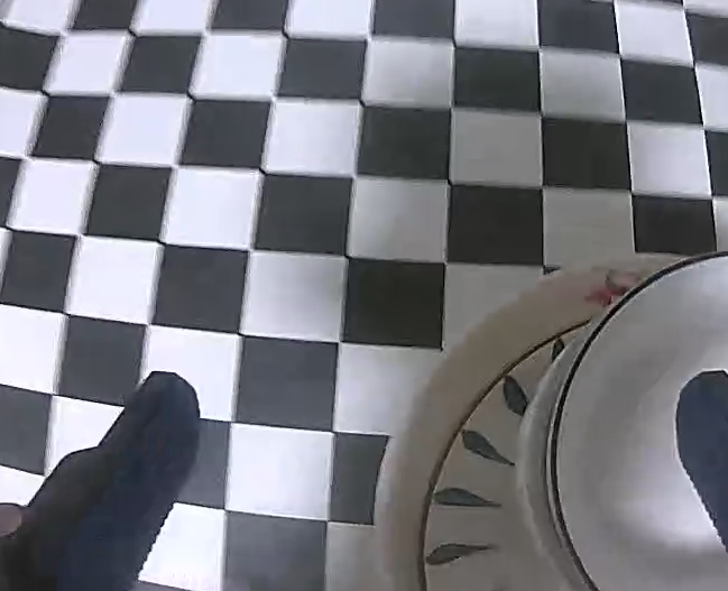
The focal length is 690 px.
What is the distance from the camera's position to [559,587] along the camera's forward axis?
0.824 feet

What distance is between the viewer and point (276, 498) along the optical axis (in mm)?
287

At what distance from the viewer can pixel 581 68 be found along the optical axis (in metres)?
0.327

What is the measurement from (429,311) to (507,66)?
0.434 ft

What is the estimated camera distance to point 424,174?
1.042ft

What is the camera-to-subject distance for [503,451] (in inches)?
10.21

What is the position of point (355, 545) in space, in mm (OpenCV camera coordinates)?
(-6, 107, 280)

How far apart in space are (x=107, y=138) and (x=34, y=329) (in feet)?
0.337

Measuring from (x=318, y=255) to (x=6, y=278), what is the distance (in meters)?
0.160

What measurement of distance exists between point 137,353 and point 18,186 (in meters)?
0.113

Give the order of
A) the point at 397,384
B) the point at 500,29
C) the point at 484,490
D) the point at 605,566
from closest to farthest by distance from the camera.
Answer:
the point at 605,566 < the point at 484,490 < the point at 397,384 < the point at 500,29

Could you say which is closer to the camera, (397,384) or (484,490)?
(484,490)

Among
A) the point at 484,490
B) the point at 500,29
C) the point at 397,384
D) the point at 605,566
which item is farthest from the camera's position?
the point at 500,29

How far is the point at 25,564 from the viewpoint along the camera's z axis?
7.7 cm

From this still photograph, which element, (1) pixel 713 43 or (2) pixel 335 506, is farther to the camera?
(1) pixel 713 43

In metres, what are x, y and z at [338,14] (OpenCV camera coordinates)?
(-0.015, -0.147, 0.341)

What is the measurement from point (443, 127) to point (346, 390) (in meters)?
0.133

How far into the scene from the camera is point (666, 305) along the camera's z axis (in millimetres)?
175

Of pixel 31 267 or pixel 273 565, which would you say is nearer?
pixel 273 565

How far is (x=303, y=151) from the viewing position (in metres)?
0.323

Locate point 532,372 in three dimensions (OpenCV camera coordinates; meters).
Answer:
(0.062, 0.030, 0.251)

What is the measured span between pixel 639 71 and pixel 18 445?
1.193 ft

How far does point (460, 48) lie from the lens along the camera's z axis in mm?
333
